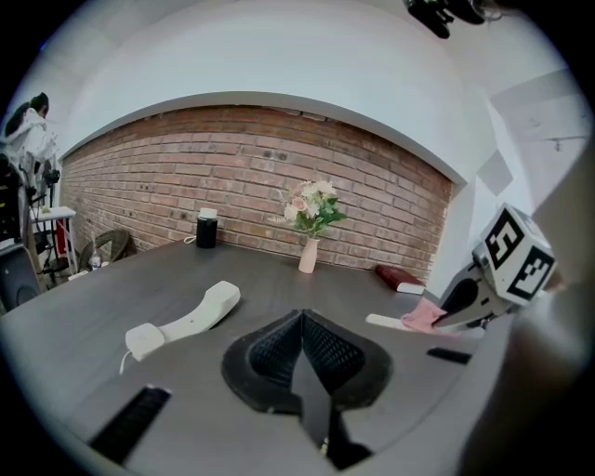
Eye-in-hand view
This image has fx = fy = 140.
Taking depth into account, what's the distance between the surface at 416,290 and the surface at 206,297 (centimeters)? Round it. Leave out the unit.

73

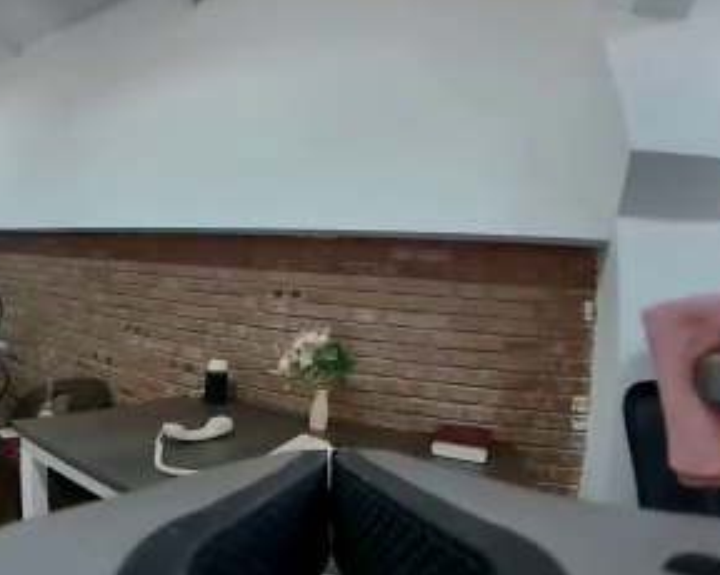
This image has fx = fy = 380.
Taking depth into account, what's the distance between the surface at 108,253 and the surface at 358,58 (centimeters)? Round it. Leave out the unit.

158

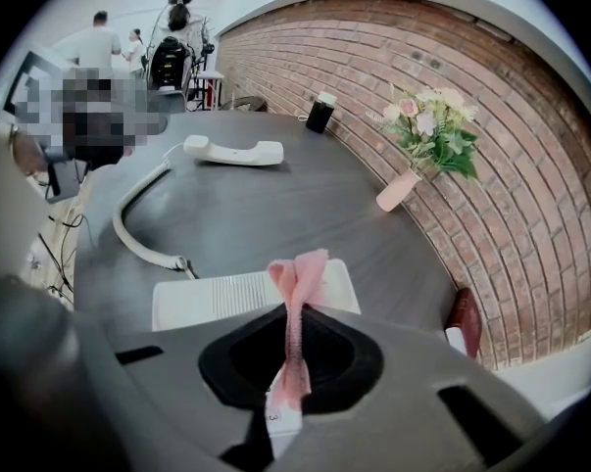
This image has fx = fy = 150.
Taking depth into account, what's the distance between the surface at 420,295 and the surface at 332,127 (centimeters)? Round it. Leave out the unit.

72

